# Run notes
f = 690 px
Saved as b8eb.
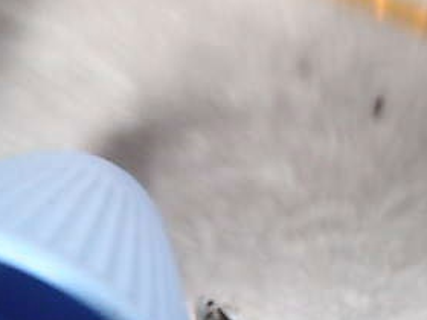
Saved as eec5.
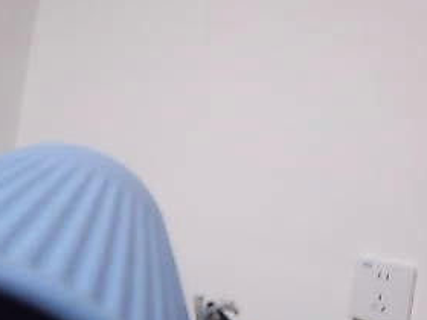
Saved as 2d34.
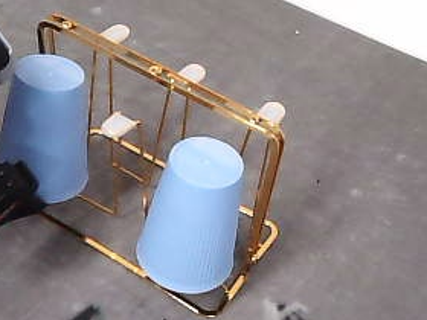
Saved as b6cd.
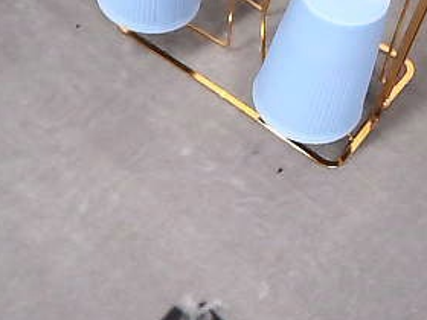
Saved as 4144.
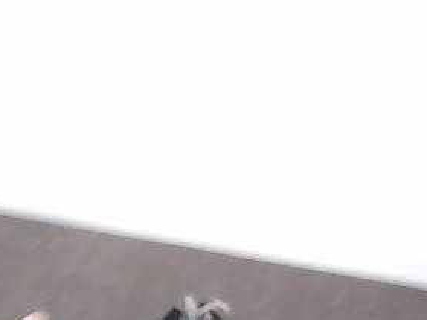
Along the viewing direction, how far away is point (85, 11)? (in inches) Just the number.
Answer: 32.2
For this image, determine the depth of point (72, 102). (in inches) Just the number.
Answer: 34.3
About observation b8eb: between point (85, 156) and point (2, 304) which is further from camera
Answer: point (85, 156)
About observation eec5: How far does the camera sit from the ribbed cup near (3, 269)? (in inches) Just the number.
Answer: 3.1
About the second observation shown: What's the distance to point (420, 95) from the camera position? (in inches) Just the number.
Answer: 37.3
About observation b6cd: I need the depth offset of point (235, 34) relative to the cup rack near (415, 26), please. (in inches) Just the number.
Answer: 5.2
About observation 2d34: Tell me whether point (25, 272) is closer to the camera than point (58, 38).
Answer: yes
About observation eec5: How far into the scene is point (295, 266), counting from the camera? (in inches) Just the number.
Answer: 40.2
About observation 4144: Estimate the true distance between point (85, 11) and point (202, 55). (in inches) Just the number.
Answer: 5.8
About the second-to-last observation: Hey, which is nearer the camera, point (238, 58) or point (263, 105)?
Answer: point (263, 105)
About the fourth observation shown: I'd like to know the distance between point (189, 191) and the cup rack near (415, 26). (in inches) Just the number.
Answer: 7.6
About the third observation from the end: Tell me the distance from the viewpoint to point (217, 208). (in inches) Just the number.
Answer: 19.4
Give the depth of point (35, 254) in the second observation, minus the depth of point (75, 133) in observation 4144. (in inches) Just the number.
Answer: -31.6
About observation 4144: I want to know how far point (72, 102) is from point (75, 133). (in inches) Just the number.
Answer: 1.7
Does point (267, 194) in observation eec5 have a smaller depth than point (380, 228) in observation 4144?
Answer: no
